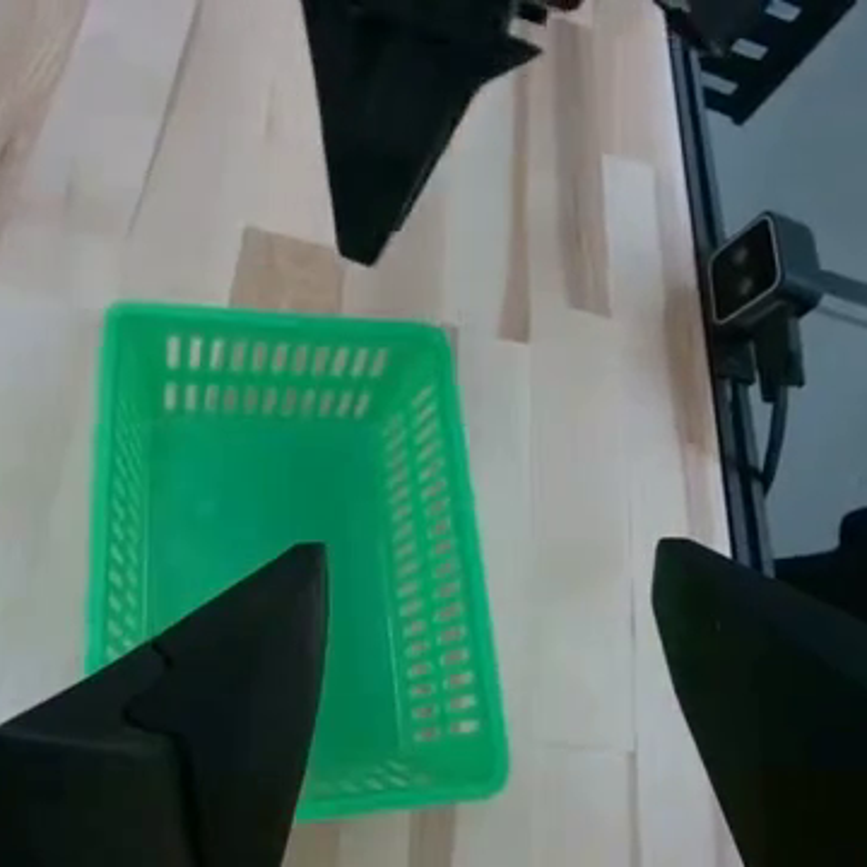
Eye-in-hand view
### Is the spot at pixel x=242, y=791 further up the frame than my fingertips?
no

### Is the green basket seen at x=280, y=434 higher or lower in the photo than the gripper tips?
higher

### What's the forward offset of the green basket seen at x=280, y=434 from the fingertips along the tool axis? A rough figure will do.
19 cm

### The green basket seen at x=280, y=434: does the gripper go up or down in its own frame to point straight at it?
down

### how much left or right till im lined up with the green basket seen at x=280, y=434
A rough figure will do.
7 cm to the left

